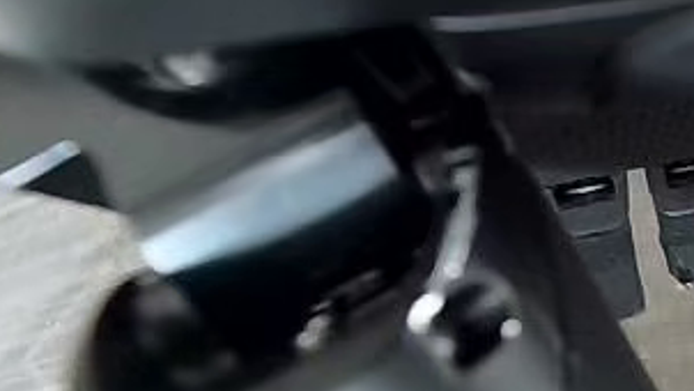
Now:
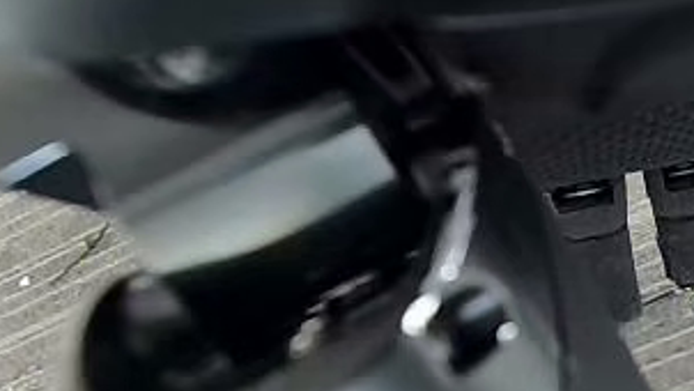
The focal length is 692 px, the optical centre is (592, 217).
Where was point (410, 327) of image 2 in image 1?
moved
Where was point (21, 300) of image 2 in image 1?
hidden
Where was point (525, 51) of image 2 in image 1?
on the gripper
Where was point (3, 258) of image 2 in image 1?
hidden
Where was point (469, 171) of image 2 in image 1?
on the gripper
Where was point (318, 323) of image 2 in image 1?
on the gripper
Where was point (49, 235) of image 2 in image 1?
hidden
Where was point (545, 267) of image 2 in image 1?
on the gripper
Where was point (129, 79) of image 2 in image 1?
on the gripper
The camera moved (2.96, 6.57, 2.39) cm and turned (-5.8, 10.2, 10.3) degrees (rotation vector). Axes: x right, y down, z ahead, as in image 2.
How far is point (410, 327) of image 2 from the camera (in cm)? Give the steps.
Same point in image 1: it moved, so can't triangulate
Estimated depth ≈ 5.4 cm
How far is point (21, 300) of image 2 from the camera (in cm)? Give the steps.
Same point in image 1: hidden, so can't triangulate
Estimated depth ≈ 72.7 cm
